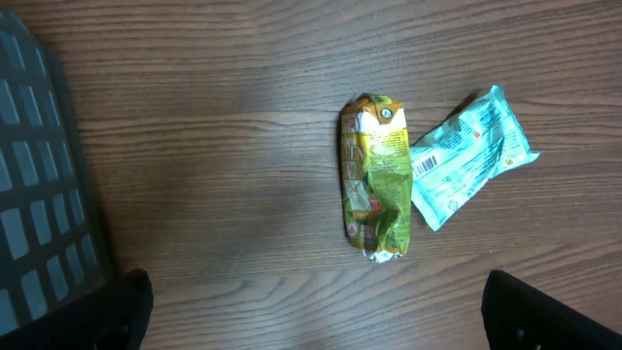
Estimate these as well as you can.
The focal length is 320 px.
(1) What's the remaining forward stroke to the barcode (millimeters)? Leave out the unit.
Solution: 198
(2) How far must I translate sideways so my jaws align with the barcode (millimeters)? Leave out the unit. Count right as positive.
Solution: 109
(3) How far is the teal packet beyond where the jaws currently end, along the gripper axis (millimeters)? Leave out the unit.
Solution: 207
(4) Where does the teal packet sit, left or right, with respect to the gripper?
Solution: right
